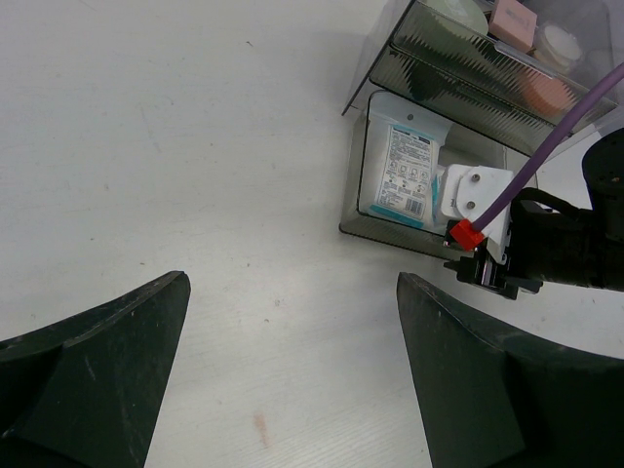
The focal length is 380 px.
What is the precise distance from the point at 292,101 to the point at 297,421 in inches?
13.74

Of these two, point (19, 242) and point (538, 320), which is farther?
point (538, 320)

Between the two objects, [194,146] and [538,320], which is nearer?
[194,146]

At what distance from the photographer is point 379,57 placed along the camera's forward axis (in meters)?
0.399

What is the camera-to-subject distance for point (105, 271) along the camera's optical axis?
0.323 m

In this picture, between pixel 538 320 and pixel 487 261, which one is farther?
pixel 538 320

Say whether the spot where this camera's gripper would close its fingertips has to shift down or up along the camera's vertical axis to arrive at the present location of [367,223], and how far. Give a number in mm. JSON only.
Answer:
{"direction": "up", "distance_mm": 31}

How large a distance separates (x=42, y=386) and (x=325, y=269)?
1.075 feet

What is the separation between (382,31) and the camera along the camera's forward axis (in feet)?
1.406

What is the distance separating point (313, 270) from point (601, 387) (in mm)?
339

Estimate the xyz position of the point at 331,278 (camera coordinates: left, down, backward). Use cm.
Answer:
(-2.7, 4.1, -38.7)

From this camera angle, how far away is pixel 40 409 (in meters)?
0.069

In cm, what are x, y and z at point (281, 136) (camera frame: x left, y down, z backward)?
(2.7, -11.6, -43.6)

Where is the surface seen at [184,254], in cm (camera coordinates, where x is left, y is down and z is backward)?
(11.0, 1.6, -35.0)

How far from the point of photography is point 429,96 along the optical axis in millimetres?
432

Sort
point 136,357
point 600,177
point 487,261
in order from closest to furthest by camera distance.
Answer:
point 136,357 → point 600,177 → point 487,261

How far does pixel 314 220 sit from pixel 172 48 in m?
0.258

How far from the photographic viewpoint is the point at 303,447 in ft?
1.050

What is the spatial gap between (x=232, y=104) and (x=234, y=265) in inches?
7.51

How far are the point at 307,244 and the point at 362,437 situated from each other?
186 mm

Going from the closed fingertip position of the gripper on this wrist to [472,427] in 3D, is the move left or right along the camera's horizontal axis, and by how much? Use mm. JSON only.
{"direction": "right", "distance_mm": 42}

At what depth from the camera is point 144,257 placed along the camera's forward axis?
338 mm

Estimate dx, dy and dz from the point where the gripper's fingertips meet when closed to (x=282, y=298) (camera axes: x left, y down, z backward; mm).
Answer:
(16, 41, -214)

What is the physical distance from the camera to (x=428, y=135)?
44.5 centimetres

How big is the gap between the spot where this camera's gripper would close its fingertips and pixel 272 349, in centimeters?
21.2

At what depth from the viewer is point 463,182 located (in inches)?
10.67

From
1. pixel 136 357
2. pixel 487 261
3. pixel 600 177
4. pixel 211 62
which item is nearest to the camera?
pixel 136 357
